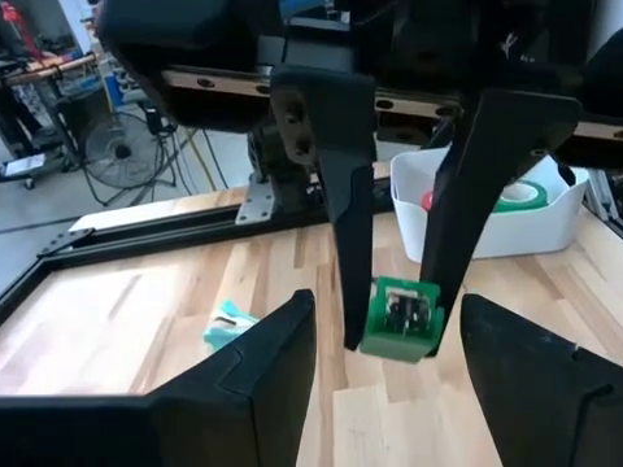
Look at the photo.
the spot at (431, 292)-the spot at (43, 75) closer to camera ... The spot at (431, 292)
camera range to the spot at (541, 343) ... 2.8 inches
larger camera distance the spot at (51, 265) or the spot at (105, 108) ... The spot at (105, 108)
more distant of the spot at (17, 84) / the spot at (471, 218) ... The spot at (17, 84)
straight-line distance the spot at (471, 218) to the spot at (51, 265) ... 25.8 inches
